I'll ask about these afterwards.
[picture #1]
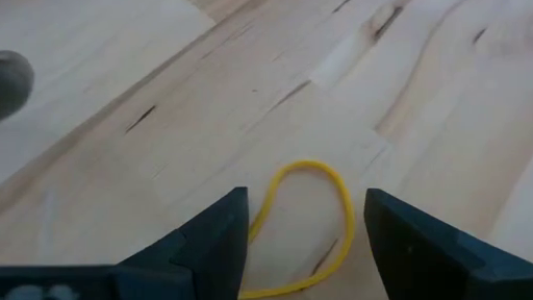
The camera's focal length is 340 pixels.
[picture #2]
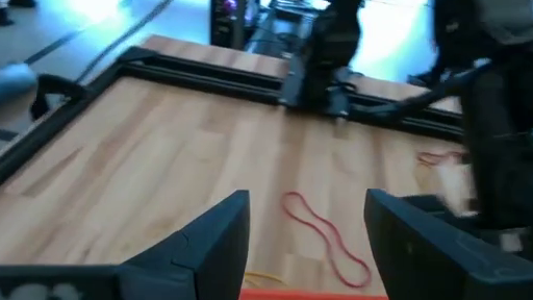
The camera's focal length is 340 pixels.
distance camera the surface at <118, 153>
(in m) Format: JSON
{"answer_m": 0.491}
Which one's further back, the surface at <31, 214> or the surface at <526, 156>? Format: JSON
{"answer": "surface at <31, 214>"}
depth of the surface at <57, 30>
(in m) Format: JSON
{"answer_m": 2.719}
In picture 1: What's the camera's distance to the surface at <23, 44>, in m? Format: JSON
{"answer_m": 0.131}
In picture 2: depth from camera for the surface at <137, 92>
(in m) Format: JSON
{"answer_m": 0.612}
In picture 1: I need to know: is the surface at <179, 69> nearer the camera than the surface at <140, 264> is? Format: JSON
{"answer": false}
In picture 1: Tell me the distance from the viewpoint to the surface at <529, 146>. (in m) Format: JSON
{"answer_m": 0.131}
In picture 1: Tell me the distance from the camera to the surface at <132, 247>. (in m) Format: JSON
{"answer_m": 0.106}
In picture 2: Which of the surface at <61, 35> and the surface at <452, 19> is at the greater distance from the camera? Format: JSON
{"answer": "surface at <61, 35>"}
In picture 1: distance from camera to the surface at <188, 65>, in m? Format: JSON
{"answer_m": 0.133}
